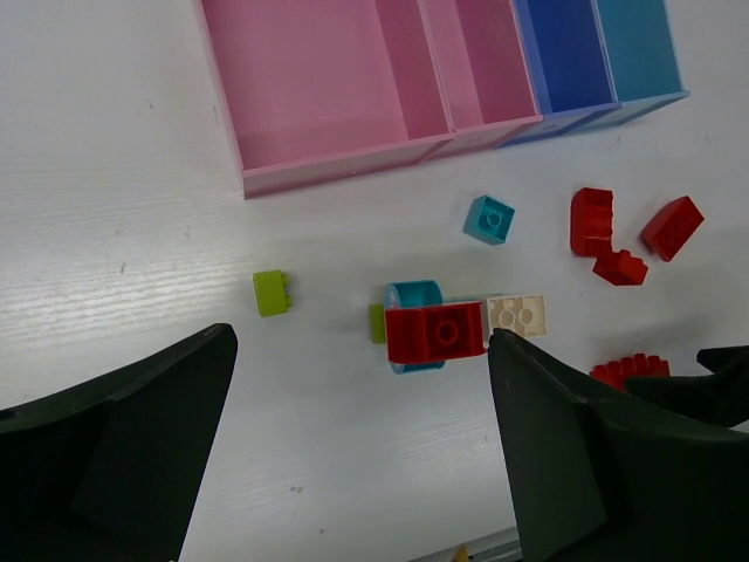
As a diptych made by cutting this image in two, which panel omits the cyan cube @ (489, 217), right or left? Left.
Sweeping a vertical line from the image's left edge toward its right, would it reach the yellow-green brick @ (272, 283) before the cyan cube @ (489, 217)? Yes.
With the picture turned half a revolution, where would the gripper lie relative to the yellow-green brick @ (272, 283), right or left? Left.
